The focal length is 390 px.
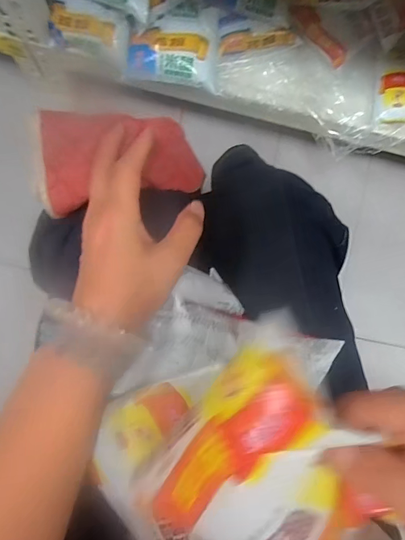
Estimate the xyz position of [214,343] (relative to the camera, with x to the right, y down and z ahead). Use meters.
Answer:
(0.008, 0.050, 0.264)

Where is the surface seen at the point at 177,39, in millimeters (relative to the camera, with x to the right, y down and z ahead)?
(-33, -310, 525)

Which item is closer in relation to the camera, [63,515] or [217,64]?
[63,515]

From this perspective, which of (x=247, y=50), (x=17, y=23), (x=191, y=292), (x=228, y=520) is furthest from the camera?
(x=247, y=50)

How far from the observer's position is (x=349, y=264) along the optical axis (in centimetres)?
87.9

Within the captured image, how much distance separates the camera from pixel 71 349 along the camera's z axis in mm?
229

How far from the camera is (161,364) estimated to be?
0.893 feet

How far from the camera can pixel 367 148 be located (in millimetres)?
647

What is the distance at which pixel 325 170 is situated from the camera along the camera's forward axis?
0.82m

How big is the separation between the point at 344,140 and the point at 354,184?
9.14 inches

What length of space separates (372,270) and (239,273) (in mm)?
659

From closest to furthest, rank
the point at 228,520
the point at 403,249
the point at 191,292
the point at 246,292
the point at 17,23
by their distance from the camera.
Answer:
the point at 228,520
the point at 191,292
the point at 246,292
the point at 17,23
the point at 403,249

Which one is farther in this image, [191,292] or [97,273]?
[191,292]

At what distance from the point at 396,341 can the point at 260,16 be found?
71.5 centimetres

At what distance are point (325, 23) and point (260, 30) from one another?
10.8cm

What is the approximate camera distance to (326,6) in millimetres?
565

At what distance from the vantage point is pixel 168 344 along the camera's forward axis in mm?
269

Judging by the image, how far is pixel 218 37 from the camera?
55.6cm

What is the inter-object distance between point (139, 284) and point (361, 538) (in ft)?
0.67

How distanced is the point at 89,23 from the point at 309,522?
1.901 feet

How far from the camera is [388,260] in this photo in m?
0.88

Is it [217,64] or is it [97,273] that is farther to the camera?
[217,64]

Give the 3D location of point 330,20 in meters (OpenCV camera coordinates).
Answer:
(0.187, -0.366, 0.573)
